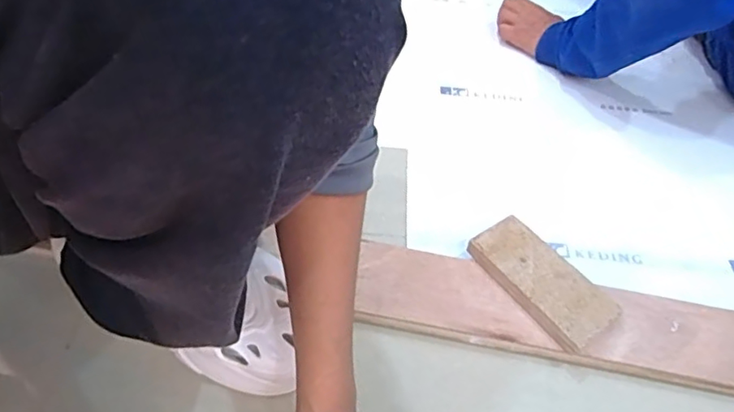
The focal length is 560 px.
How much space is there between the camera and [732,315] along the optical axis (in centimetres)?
54.4

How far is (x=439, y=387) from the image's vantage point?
0.495 metres

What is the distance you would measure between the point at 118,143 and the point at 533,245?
0.460 metres

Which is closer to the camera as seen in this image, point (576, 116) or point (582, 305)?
point (582, 305)

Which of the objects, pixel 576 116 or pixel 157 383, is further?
pixel 576 116

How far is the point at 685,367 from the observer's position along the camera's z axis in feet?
1.639

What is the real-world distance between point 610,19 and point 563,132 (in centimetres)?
14.8

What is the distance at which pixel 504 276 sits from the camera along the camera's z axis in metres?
0.534

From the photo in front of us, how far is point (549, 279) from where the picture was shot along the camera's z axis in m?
0.533

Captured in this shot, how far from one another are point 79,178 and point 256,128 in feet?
0.283

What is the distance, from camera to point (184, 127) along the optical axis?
151 mm

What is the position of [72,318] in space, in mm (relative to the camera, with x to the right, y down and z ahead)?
(-265, 101, 509)

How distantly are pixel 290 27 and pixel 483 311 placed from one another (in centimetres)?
43.4

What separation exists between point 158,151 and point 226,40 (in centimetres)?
5.0

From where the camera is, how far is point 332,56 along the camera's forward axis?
0.147m

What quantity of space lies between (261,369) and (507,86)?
1.742ft

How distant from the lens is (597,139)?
0.739 m

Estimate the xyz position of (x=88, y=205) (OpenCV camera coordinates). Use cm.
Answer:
(-10.9, 0.0, 22.1)

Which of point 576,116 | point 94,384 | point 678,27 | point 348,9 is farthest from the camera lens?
point 576,116

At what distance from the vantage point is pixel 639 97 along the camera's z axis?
0.807m

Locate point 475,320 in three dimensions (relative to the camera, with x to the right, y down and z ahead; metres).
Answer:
(0.100, 0.106, 0.519)

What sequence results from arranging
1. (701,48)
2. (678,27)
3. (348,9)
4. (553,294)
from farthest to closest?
(701,48), (678,27), (553,294), (348,9)

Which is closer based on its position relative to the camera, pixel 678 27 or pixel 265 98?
pixel 265 98
